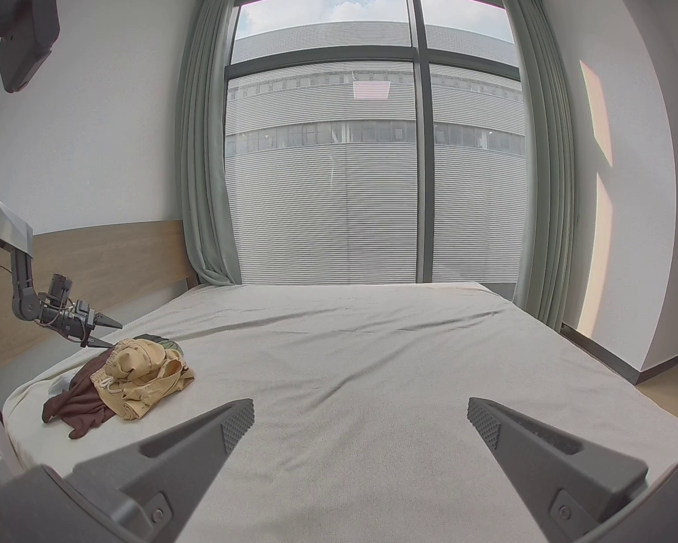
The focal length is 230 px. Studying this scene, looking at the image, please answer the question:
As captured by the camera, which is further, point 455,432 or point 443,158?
point 443,158

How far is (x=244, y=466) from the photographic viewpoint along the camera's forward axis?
12.29 inches

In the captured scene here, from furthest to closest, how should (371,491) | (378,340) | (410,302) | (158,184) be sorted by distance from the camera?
(158,184) > (410,302) > (378,340) > (371,491)

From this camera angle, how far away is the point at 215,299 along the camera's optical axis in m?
1.25

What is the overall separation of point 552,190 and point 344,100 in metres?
1.55

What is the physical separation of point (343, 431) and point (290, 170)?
1559 mm

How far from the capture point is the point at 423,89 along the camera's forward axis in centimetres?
121.7

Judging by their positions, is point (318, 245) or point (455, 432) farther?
point (318, 245)

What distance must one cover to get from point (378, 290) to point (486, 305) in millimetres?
588

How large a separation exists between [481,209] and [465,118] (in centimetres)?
64.1

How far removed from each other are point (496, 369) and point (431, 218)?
107.4 cm

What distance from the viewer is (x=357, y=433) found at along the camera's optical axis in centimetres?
37.9

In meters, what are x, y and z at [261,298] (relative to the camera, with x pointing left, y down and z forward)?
(0.430, 0.145, 1.252)

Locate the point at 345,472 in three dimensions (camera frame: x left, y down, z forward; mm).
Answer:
(-3, 327, 298)

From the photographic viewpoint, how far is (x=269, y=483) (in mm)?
281

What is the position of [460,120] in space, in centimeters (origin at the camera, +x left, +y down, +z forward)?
(-78.7, -102.9, 126.7)

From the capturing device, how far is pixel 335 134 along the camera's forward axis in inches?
57.54

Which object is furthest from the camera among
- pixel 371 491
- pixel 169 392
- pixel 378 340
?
pixel 378 340

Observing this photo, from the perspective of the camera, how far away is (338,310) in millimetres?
1028

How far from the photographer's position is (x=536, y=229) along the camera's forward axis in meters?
1.20

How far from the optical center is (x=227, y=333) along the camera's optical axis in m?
0.83

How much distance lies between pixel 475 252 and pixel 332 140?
122.8 centimetres

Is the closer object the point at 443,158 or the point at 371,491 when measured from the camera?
the point at 371,491
